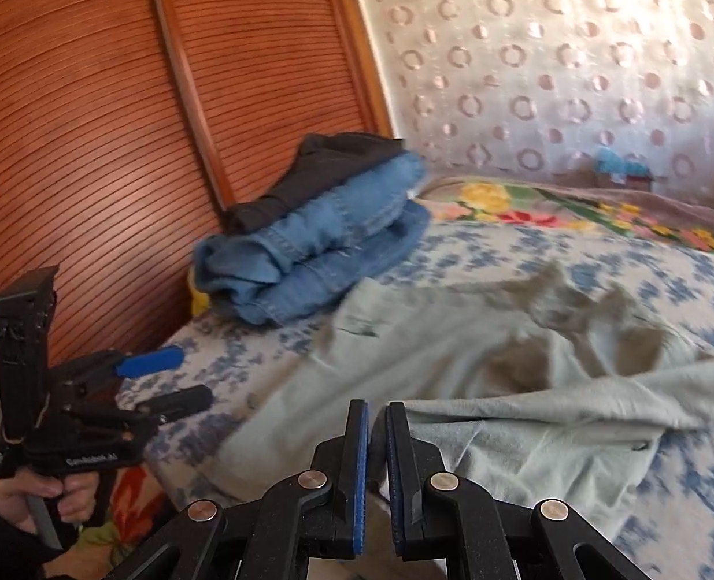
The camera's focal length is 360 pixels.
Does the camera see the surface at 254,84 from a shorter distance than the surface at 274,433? no
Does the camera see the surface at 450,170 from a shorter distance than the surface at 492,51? no
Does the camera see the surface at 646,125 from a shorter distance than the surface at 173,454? no
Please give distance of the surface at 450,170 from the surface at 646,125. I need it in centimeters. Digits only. 130.8
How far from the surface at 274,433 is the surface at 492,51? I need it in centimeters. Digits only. 215.2
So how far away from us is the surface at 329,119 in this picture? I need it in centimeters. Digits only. 116.2
